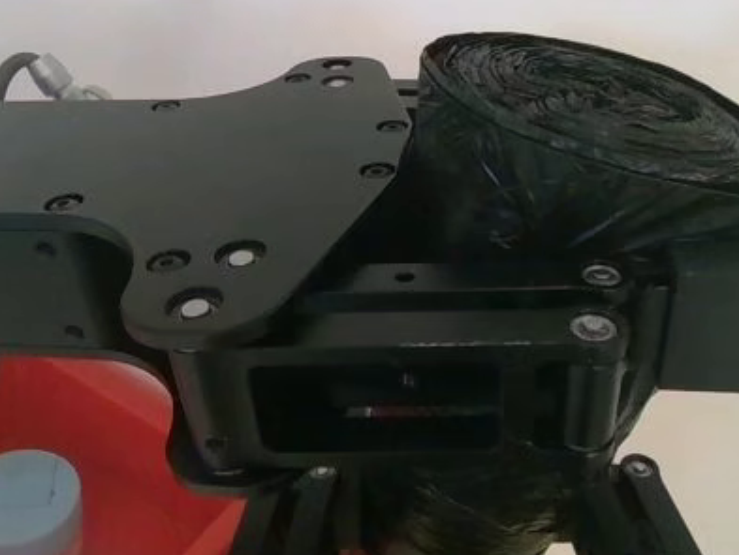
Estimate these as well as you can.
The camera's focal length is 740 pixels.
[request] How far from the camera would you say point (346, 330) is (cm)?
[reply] It's about 7.9 centimetres away.
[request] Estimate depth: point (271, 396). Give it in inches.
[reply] Around 3.3 inches.
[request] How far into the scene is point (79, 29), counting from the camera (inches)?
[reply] 13.2 inches from the camera.
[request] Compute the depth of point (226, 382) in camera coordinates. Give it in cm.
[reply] Close to 7.9 centimetres.
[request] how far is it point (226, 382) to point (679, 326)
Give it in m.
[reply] They're about 0.054 metres apart.
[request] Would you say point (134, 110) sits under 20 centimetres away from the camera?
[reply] yes
